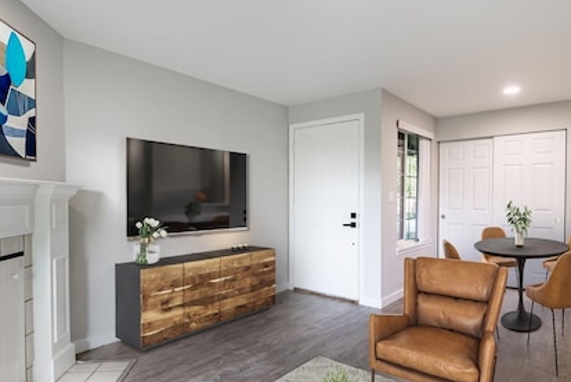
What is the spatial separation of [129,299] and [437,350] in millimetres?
2384

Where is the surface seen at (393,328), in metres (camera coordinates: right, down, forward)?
(0.69, 0.88, 2.27)

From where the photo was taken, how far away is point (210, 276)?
3.40 metres

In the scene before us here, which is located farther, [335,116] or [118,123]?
[335,116]

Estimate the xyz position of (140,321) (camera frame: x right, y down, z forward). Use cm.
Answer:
(-119, 107, 288)

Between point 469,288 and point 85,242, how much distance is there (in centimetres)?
294

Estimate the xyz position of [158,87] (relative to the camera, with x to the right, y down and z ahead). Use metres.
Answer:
(-1.24, -0.99, 3.51)

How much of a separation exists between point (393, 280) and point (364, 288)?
408mm

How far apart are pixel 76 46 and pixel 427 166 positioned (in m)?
4.78

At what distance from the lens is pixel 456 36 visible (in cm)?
289

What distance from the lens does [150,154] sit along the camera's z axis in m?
3.38

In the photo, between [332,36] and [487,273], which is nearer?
[487,273]

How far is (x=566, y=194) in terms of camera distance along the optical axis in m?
4.72

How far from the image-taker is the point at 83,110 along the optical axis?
9.80 feet

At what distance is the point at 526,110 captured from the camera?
5.03 meters

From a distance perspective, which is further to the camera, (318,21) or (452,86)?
(452,86)

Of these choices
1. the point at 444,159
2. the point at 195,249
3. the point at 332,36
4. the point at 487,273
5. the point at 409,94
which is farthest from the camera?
the point at 444,159

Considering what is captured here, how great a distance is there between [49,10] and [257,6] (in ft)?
4.68

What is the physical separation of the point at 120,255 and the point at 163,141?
1.15m

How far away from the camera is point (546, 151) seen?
4871 millimetres

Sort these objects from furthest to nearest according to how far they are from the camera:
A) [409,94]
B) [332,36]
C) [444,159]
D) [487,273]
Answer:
[444,159]
[409,94]
[332,36]
[487,273]

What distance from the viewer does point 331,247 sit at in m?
4.63

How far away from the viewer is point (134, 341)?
2930mm
